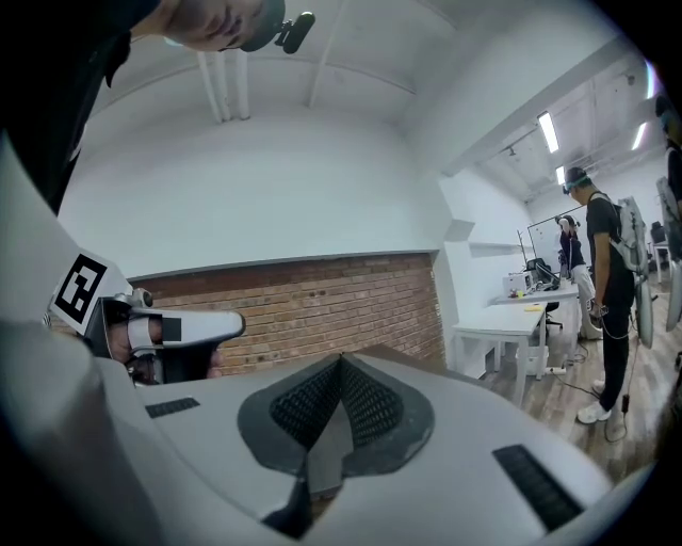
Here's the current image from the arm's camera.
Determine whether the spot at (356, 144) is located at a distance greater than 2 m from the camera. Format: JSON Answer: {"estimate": false}
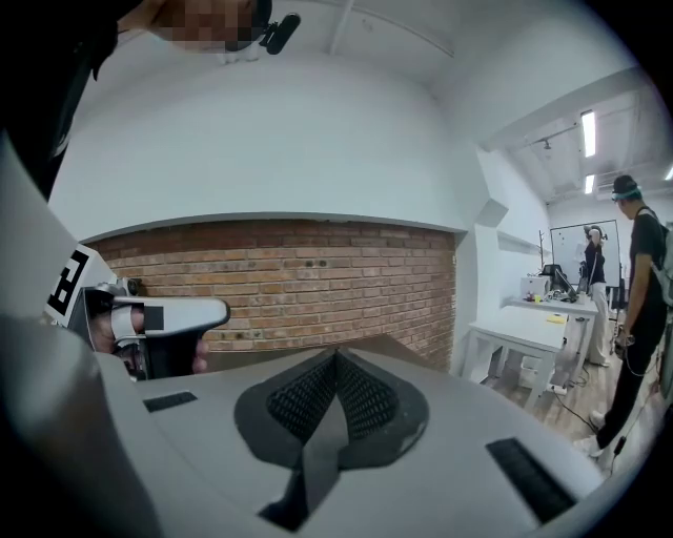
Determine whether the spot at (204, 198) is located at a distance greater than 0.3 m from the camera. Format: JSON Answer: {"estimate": true}
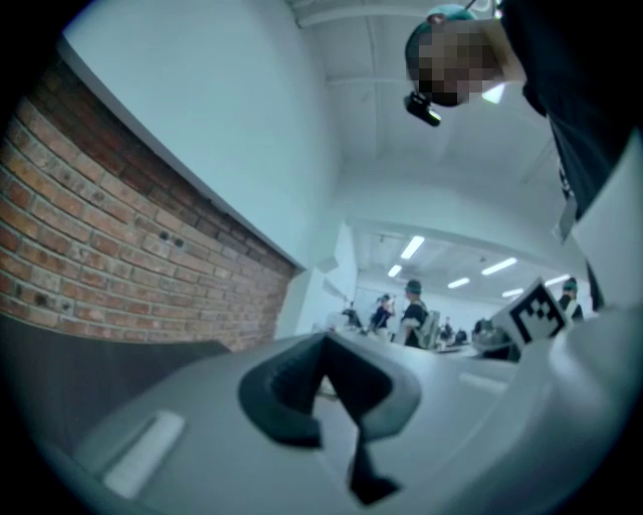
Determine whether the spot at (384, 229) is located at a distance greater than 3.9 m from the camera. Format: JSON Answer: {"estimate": false}
